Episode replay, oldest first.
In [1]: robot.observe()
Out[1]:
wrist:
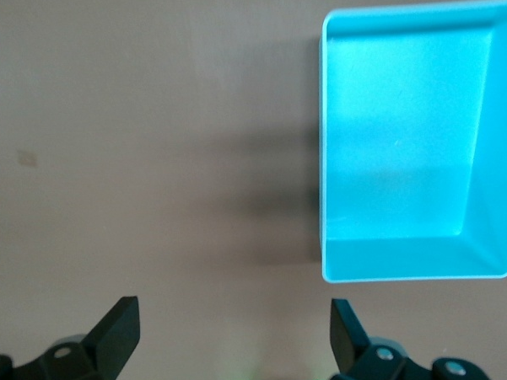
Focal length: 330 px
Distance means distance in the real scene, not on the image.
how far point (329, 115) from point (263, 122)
That's roughly 9.3cm.
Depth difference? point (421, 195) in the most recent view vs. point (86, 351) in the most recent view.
About 36.7cm.
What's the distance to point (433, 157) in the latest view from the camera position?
It's about 46.3cm away.
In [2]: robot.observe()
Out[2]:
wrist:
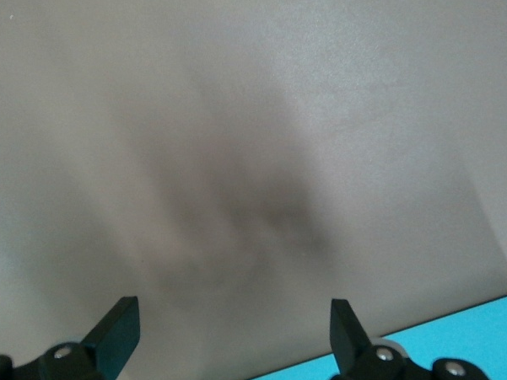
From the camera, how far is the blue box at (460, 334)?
The blue box at (460, 334) sits about 25.8cm away.
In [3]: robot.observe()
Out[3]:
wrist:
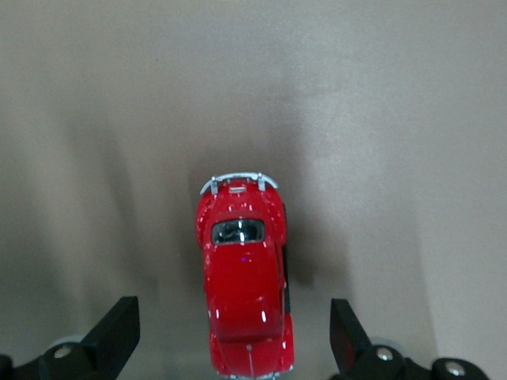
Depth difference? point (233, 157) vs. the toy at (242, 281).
Point (233, 157) is farther by 4.6cm.
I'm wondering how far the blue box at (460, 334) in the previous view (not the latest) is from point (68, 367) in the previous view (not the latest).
My estimate is 28.1cm.
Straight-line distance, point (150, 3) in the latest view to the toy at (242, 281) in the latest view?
Close to 14.4cm.
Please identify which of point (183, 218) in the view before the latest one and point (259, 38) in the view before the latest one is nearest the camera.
Closer: point (259, 38) in the view before the latest one
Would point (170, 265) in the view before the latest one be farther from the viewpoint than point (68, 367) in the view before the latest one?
Yes.
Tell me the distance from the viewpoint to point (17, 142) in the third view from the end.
The depth is 49.4cm.
